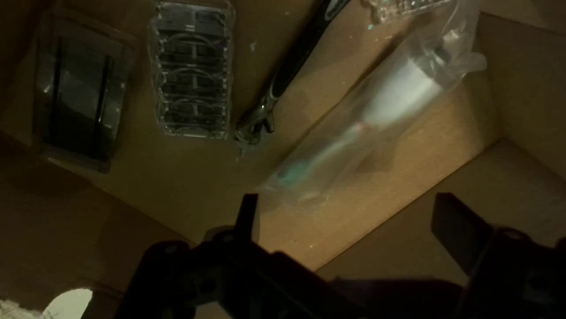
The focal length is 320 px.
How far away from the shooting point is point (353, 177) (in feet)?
0.840

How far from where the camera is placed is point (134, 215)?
10.17 inches

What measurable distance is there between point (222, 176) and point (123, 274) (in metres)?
0.094

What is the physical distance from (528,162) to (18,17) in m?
0.318

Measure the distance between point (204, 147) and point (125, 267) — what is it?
0.321 feet

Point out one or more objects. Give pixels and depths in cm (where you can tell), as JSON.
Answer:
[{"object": "clear plastic sleeve", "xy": [340, 143]}, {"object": "brown cardboard box", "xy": [521, 186], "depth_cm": 21.3}, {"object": "clear ridged plastic pack", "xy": [194, 79]}]

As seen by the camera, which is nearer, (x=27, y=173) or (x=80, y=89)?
(x=80, y=89)

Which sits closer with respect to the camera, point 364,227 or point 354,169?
point 354,169

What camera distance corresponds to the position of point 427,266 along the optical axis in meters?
0.228

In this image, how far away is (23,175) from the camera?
0.703 ft

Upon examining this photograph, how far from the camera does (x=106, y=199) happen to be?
250 millimetres

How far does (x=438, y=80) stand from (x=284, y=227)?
16.4 centimetres

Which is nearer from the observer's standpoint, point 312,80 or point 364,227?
point 312,80

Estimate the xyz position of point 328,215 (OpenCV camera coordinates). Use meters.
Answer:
(0.037, 0.046, 0.273)

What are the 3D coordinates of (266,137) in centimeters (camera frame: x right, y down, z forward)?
(-1.3, -1.7, 22.9)

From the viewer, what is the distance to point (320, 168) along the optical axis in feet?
0.783

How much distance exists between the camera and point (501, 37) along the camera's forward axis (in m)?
0.180

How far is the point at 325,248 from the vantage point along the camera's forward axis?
0.291m
